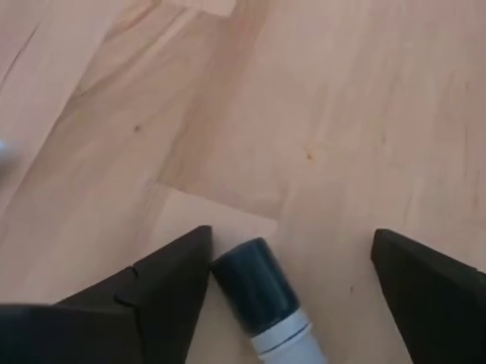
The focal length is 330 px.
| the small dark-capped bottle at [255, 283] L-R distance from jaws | left 1.4 cm |
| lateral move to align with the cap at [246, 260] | left 1.7 cm |
